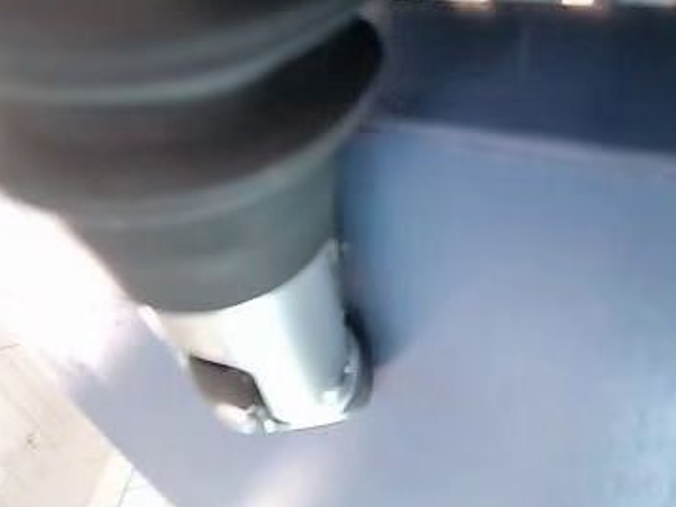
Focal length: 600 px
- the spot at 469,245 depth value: 3.0 inches
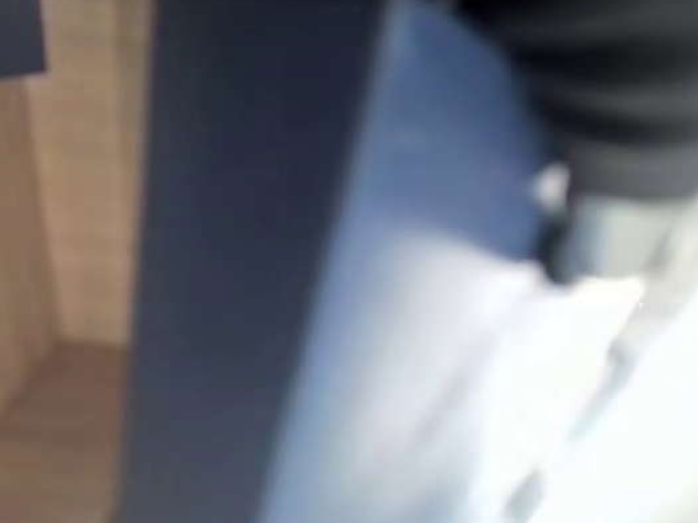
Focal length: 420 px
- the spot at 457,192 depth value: 2.5 inches
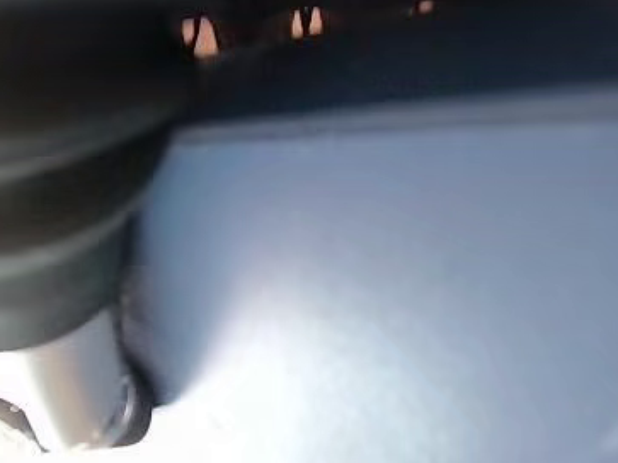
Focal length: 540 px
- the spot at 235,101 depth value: 2.8 inches
